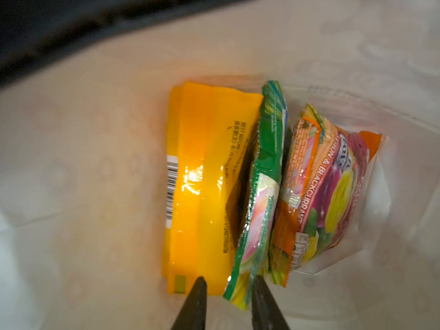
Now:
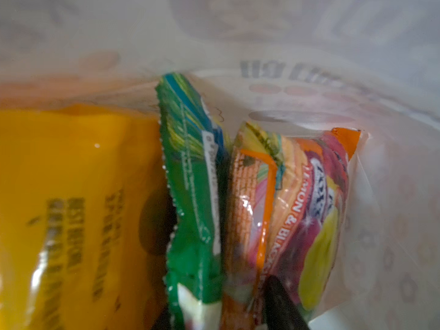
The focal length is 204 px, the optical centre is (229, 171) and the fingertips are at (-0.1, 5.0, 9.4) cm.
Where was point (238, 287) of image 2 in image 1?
[291, 196]
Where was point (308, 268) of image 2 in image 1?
[332, 203]
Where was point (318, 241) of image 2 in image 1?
[339, 185]
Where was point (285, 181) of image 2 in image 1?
[324, 139]
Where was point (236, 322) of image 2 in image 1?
[286, 222]
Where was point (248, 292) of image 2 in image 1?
[296, 200]
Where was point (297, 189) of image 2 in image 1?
[330, 144]
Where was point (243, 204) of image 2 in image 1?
[300, 147]
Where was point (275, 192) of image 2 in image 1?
[318, 144]
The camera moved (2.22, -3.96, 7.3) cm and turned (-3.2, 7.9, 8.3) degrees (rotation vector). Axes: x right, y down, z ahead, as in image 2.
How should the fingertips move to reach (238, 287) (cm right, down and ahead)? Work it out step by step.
In image 1: (291, 196)
Lens distortion: small
With the camera's turn undone = (291, 196) rotated by (3.2, -7.9, -8.3) degrees = (263, 177)
Parallax in y = 177 - 287 = -110 px
Pixels from centre = 177 - 171 = 6 px
Depth = (focal length × move down - pixels from centre × move ahead) / parallax = (204 × (-3.96) - 6 × 7.3) / (-110) = (-807.84 - 43.8) / (-110) = -851.64 / (-110) = 7.7 cm
Right of the camera ≈ 0.3 cm
Down from the camera ≈ 4.1 cm
From the fingertips = (right, down, depth) - fingertips = (0.3, 4.1, 7.7) - (-0.1, 5.0, 9.4) = (0.4, -0.9, -1.7) cm
Between the fingers? maybe
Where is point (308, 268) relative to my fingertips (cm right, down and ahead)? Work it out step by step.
In image 1: (332, 203)
Lens distortion: small
With the camera's turn undone = (332, 203) rotated by (3.2, -7.9, -8.3) degrees = (301, 178)
Parallax in y = 178 - 268 = -90 px
Pixels from centre = 178 - 171 = 7 px
Depth = (focal length × move down - pixels from centre × move ahead) / parallax = (204 × (-3.96) - 7 × 7.3) / (-90) = (-807.84 - 51.1) / (-90) = -858.94 / (-90) = 9.5 cm
Right of the camera ≈ 3.7 cm
Down from the camera ≈ 4.3 cm
From the fingertips = (right, down, depth) - fingertips = (3.7, 4.3, 9.5) - (-0.1, 5.0, 9.4) = (3.8, -0.7, 0.1) cm
Between the fingers? maybe
